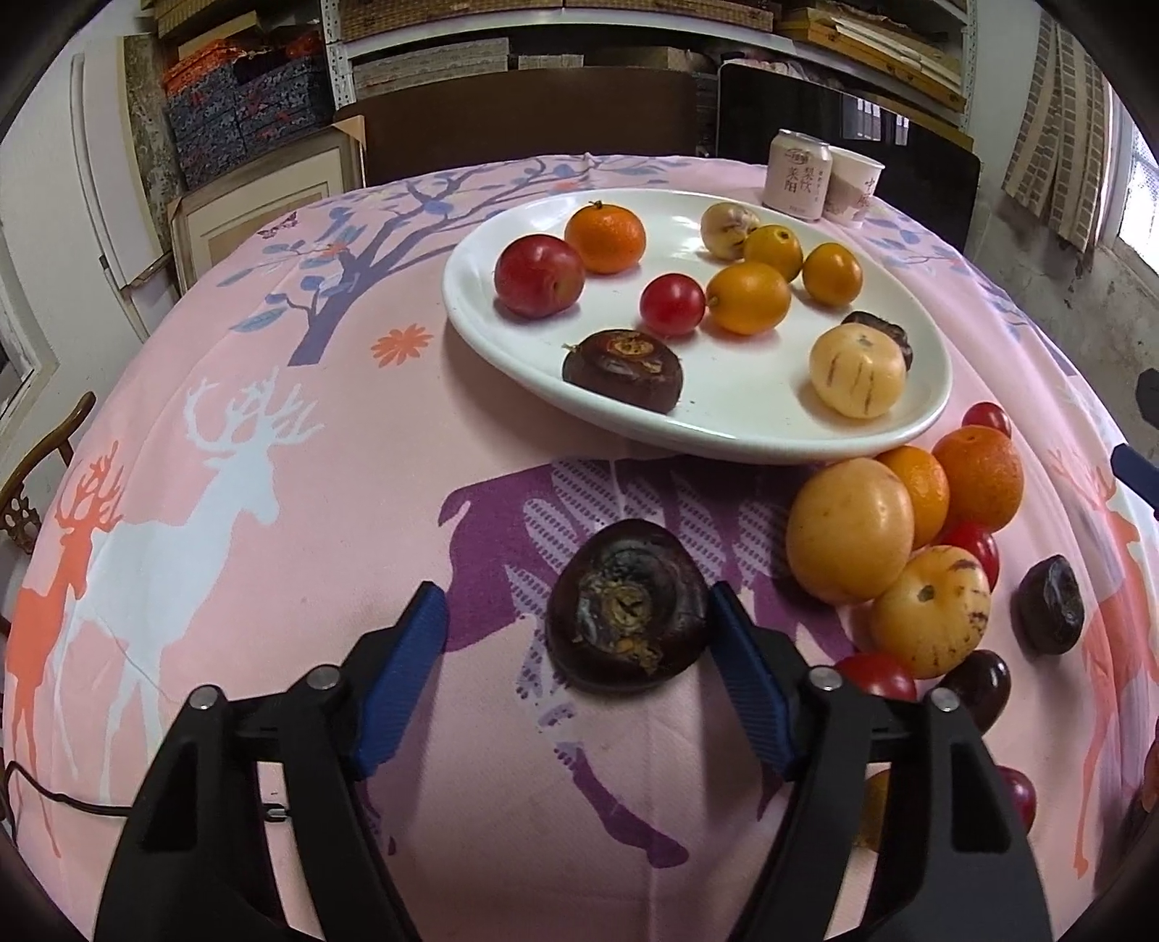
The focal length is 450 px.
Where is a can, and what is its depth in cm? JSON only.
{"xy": [795, 185], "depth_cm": 32.3}
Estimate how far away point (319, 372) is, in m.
0.199
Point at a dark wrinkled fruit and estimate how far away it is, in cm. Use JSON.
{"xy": [629, 600], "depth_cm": 10.1}
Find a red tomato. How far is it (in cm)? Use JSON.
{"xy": [879, 675], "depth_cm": 8.4}
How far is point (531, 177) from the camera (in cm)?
39.7
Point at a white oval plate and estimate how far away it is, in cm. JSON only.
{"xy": [750, 403], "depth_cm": 16.5}
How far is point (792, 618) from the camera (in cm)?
12.1
